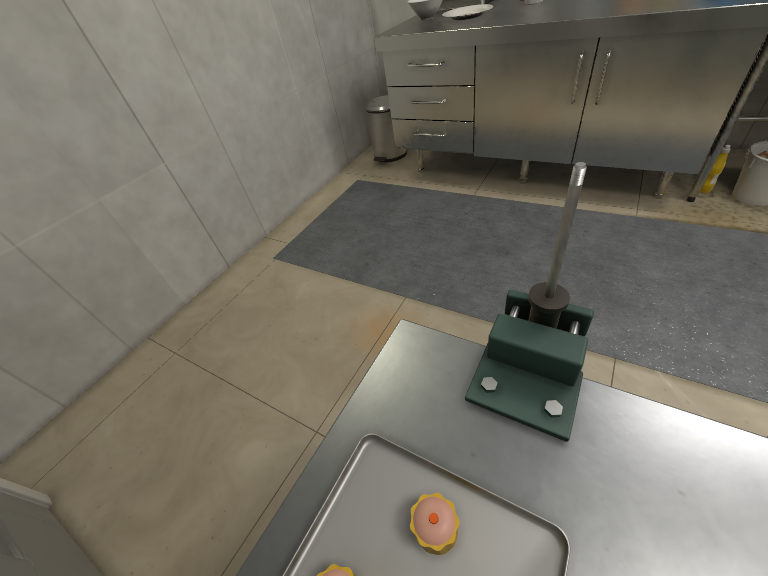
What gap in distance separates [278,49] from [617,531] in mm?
2270

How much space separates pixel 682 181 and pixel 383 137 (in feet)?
5.653

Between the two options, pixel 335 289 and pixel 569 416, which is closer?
pixel 569 416

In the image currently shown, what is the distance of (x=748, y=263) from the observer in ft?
4.527

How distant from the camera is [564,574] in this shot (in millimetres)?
227

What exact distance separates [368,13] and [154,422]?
2.704 metres

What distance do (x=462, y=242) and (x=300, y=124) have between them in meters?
1.224

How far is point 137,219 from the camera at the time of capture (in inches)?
58.11

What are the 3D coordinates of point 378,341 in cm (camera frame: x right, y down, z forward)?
(-2.2, 21.4, 140.3)

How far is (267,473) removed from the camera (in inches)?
43.54

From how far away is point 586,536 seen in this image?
0.815 ft

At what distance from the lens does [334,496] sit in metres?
0.288

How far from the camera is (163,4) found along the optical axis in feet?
4.485

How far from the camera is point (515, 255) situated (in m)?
1.624

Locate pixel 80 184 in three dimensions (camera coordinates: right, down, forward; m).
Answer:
(-1.109, -0.378, 1.285)

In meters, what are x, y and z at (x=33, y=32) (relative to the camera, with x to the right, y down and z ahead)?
(-1.090, -0.794, 1.093)

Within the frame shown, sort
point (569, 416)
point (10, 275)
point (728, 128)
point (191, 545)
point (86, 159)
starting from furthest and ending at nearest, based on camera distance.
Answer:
point (728, 128) → point (86, 159) → point (10, 275) → point (191, 545) → point (569, 416)

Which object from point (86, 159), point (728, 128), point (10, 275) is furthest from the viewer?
point (728, 128)

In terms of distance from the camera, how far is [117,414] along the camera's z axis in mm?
1356

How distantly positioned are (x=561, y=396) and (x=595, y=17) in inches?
62.69

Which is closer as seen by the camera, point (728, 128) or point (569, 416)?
point (569, 416)

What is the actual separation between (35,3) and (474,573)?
1.772 meters

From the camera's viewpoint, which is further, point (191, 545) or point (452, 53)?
point (452, 53)
